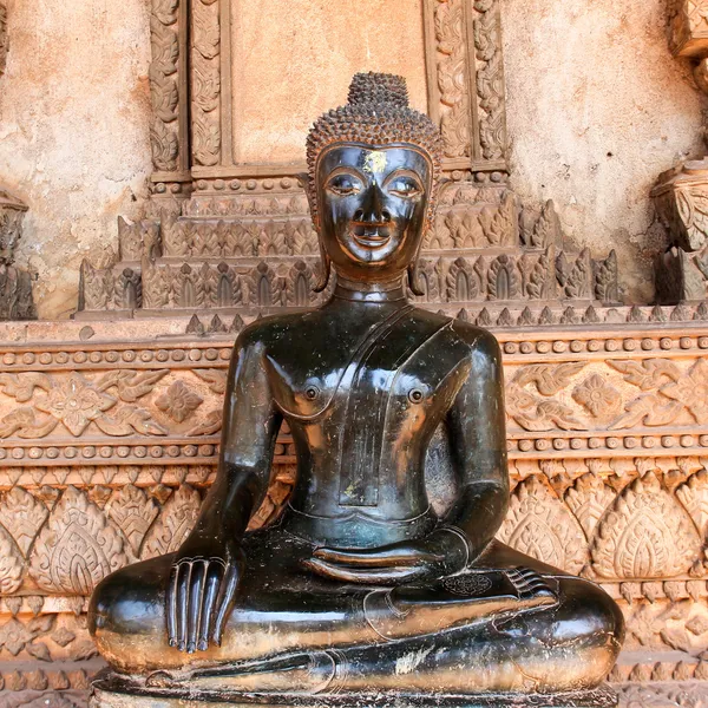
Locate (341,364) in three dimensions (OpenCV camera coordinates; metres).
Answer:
(-0.04, 0.03, 2.90)

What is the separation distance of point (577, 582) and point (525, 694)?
33 centimetres

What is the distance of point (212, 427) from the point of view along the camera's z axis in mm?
3424

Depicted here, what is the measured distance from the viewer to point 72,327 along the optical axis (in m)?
3.46

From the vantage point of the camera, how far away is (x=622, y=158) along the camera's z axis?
466 cm

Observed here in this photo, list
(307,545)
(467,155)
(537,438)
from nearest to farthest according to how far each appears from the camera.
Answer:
(307,545) → (537,438) → (467,155)

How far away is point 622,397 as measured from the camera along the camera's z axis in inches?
134

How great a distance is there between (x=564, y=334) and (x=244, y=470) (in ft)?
3.86

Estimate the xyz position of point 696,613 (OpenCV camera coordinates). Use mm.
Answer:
(1198, 905, 3529)

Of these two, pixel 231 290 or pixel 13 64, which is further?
pixel 13 64

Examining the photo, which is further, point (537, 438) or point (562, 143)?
point (562, 143)

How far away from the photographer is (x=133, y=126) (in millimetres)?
4809

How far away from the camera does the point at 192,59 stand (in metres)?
4.29

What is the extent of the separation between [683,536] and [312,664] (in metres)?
1.58

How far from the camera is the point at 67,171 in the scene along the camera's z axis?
15.8ft

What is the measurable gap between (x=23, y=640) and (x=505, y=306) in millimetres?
2110

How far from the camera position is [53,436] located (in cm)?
347

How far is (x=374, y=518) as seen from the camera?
2.84 meters

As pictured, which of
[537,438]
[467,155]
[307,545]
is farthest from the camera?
[467,155]

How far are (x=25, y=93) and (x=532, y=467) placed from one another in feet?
10.0

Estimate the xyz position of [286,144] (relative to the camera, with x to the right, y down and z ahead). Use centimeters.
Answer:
(-29, -88, 426)

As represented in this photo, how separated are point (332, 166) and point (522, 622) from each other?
1.38m

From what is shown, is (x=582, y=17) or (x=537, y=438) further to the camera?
(x=582, y=17)
